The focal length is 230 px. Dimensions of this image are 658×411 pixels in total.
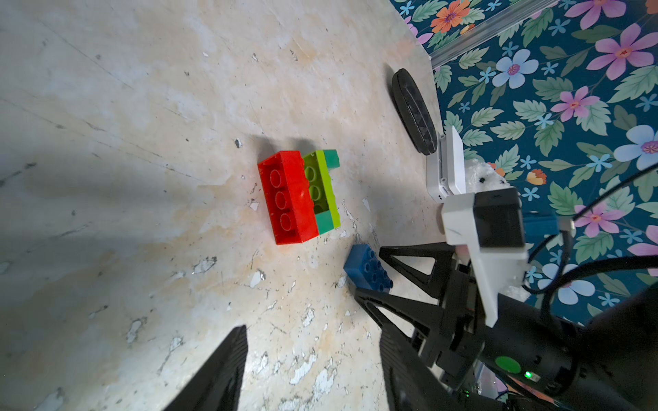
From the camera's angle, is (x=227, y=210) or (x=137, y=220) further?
(x=227, y=210)

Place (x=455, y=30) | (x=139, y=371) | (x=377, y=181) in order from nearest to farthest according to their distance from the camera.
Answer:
(x=139, y=371) → (x=377, y=181) → (x=455, y=30)

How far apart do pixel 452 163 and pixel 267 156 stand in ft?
1.351

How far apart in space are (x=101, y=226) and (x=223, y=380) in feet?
0.331

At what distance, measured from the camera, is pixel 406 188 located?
0.396 m

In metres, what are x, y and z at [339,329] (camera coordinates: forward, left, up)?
(0.222, -0.020, -0.111)

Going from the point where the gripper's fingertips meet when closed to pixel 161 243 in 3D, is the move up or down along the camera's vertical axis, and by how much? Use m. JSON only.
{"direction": "up", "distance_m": 0.031}

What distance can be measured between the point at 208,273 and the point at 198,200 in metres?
0.044

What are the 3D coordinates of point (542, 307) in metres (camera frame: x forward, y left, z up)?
(0.175, -0.172, -0.072)

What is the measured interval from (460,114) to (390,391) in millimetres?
803

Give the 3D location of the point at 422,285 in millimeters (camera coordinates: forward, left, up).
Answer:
(242, -110, -78)

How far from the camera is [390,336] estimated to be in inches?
3.42

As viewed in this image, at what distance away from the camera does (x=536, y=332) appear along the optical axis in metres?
0.168

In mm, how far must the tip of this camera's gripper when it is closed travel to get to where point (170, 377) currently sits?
92

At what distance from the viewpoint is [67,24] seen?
0.117 metres

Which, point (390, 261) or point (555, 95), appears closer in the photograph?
point (390, 261)

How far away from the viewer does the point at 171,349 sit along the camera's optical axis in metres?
0.126

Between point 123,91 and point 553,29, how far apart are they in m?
0.884

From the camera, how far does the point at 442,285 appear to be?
230 millimetres

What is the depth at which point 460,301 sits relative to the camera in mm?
185

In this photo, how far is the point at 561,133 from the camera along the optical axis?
0.557 m

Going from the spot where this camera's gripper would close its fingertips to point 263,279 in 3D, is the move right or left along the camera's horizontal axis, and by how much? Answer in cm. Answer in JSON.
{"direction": "left", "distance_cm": 4.2}

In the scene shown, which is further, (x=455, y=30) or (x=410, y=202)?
(x=455, y=30)

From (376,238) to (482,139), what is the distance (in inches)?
22.98

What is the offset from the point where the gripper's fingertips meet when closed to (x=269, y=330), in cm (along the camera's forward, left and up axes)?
(7.4, 3.6, -3.5)

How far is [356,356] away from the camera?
23.3 centimetres

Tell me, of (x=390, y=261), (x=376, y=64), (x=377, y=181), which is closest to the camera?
(x=390, y=261)
